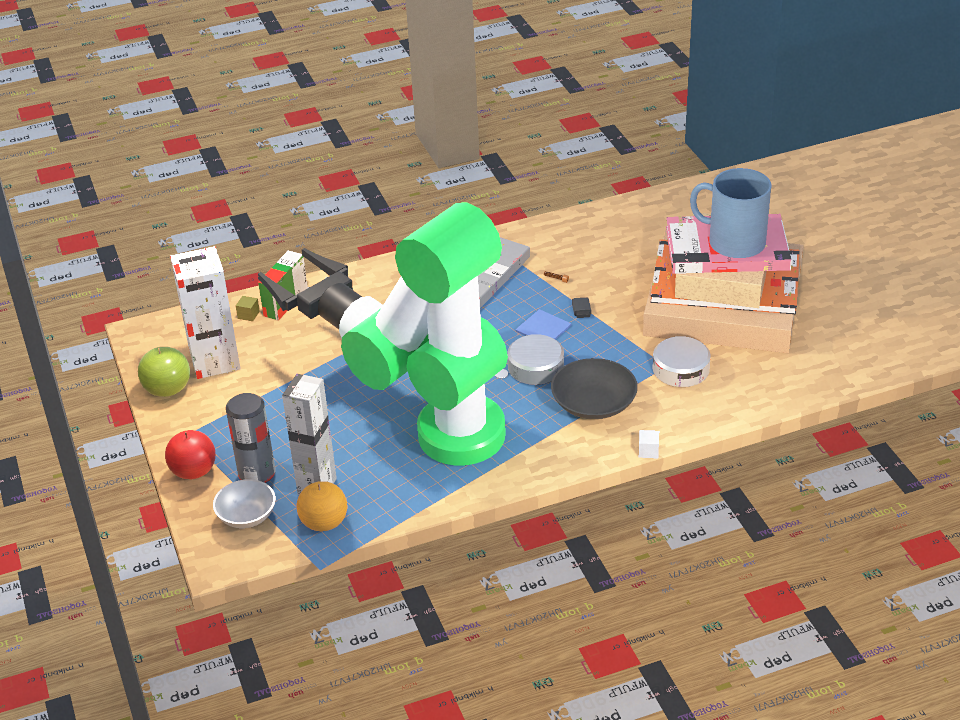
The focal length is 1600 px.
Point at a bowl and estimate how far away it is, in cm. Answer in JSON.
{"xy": [244, 503], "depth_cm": 221.6}
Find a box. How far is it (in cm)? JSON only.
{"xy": [206, 312], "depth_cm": 235.8}
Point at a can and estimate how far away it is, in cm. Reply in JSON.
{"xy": [681, 361], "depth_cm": 236.4}
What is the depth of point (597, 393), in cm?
236.4
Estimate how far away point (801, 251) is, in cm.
254.3
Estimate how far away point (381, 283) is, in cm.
259.6
